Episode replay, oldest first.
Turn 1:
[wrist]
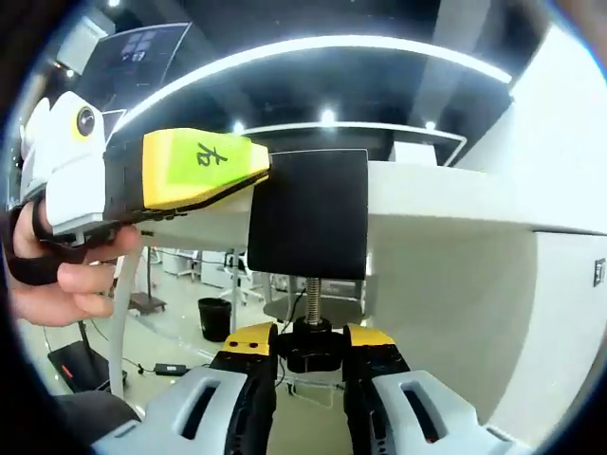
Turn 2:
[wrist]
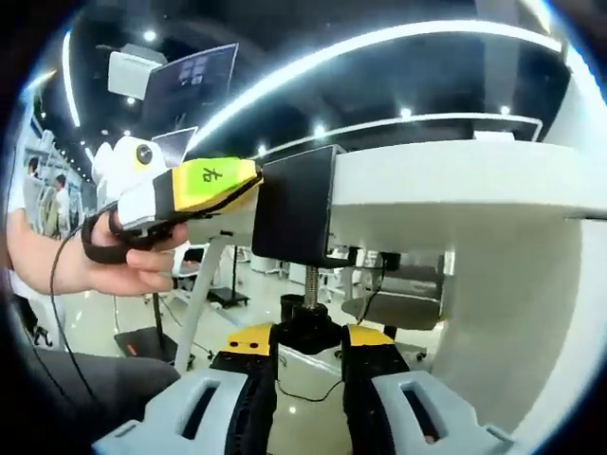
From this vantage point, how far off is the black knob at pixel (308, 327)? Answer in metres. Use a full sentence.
Seen from the camera, the black knob at pixel (308, 327) lies at a depth of 0.098 m.
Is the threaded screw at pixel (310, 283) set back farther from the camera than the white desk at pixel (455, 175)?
yes
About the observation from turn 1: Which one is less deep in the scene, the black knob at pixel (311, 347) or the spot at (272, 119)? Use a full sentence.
Comparing how far the black knob at pixel (311, 347) and the spot at (272, 119) are from the camera, the nearer is the black knob at pixel (311, 347).
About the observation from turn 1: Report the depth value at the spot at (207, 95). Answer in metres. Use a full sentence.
By my estimate, the spot at (207, 95) is 2.313 m from the camera.
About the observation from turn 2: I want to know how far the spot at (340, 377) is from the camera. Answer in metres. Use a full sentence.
From where the picture was taken, the spot at (340, 377) is about 0.838 m away.
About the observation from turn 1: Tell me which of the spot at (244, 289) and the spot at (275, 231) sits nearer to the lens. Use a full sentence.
Of the spot at (275, 231) and the spot at (244, 289), the one nearer the lens is the spot at (275, 231).
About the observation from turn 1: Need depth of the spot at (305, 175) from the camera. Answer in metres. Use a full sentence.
Seen from the camera, the spot at (305, 175) lies at a depth of 0.079 m.
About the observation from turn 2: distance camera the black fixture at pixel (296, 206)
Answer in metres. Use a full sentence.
The distance between the lens and the black fixture at pixel (296, 206) is 0.089 m.
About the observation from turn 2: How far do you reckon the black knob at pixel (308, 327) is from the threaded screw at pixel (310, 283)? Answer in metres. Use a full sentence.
The black knob at pixel (308, 327) and the threaded screw at pixel (310, 283) sit about 0.025 m from each other.
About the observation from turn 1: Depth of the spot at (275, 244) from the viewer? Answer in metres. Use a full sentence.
The camera sees the spot at (275, 244) at a depth of 0.079 m.
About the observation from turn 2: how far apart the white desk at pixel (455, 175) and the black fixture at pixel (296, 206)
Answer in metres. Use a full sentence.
The segment joining the white desk at pixel (455, 175) and the black fixture at pixel (296, 206) has a length of 0.066 m.
